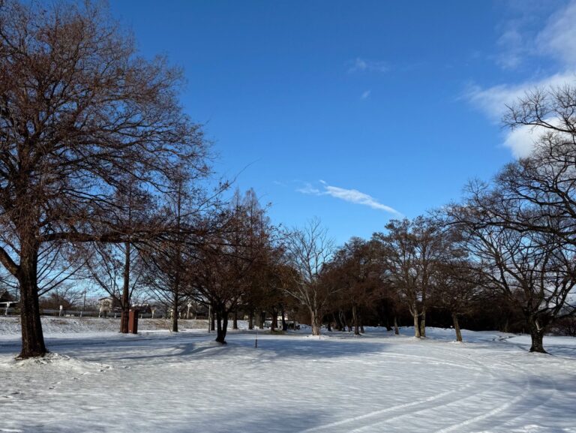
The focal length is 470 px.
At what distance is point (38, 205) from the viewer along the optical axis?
1064 centimetres

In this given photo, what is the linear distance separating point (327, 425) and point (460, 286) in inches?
901

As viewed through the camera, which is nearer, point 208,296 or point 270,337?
point 208,296

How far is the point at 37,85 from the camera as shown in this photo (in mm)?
11891

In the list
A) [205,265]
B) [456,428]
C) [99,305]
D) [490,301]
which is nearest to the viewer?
[456,428]

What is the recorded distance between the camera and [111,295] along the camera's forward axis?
32.6 meters

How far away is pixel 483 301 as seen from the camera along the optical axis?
29.5m

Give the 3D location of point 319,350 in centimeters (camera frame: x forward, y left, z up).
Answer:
(2248, -151, -637)

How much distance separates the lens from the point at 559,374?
662 inches

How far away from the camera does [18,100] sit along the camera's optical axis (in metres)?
11.5

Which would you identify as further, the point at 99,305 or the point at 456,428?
the point at 99,305

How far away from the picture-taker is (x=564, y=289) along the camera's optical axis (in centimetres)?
2472

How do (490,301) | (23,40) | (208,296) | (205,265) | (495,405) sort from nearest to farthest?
1. (495,405)
2. (23,40)
3. (205,265)
4. (208,296)
5. (490,301)

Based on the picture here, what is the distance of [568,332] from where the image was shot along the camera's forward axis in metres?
63.8

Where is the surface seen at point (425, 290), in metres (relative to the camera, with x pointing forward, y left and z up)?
(39.31, -11.42, -6.16)

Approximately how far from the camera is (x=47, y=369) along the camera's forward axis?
12.7m

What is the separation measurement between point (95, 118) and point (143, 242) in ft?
11.4

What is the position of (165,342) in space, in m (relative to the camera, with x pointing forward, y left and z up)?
(23.50, 6.08, -6.25)

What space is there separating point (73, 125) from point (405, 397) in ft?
33.8

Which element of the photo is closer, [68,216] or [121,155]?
[68,216]

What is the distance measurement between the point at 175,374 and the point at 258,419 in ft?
21.0

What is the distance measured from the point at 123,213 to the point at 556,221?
58.5 feet

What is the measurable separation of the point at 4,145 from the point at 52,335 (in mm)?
21969
